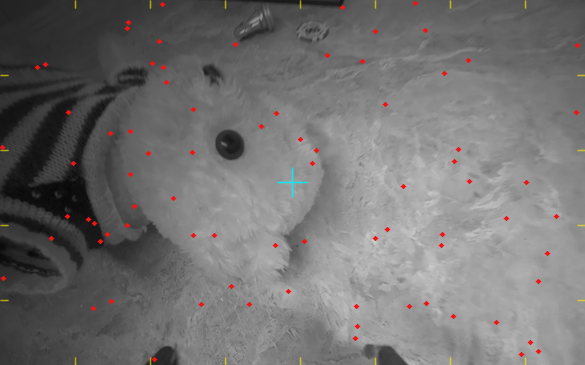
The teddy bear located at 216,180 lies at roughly 14.2 cm from the camera.
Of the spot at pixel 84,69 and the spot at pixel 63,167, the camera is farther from the spot at pixel 84,69.
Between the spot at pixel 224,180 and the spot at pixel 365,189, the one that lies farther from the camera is the spot at pixel 365,189.
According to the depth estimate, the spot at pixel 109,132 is 14.6 cm from the camera.
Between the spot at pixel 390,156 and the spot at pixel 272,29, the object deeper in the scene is the spot at pixel 272,29.
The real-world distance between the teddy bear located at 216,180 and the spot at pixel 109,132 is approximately 6.6 cm.
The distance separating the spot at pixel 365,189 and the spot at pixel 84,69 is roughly 38.1 cm.
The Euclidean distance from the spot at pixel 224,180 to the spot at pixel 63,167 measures 8.5 cm.
